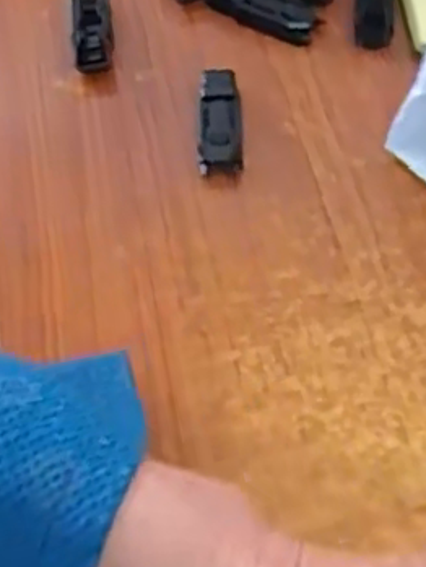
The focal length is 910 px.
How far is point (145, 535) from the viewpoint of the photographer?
10.90 inches

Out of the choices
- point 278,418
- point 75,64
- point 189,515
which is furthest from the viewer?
point 75,64

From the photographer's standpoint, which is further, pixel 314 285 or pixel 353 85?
pixel 353 85

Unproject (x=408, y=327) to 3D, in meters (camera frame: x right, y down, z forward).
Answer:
(0.083, 0.018, 0.395)

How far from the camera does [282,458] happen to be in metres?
0.37

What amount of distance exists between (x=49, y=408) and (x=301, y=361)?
0.12 metres

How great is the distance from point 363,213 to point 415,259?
0.03 m

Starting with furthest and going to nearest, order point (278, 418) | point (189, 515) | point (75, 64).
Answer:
point (75, 64) > point (278, 418) > point (189, 515)

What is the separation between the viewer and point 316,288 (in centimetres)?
40.5

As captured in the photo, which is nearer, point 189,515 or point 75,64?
point 189,515

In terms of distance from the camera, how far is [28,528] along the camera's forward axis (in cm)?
27.9

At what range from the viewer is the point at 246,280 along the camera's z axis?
0.41 m

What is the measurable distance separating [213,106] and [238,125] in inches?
0.67

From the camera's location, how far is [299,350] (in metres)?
0.39

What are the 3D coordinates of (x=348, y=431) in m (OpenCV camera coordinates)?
(0.054, 0.057, 0.374)

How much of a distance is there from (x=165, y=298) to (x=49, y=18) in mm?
191

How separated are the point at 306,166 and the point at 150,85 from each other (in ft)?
0.32

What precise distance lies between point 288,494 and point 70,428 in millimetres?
105

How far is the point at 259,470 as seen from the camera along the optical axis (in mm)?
368

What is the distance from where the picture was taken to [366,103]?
0.47 metres

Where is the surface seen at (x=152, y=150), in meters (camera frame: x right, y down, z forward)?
(-0.030, -0.065, 0.443)

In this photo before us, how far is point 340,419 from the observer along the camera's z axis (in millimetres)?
377
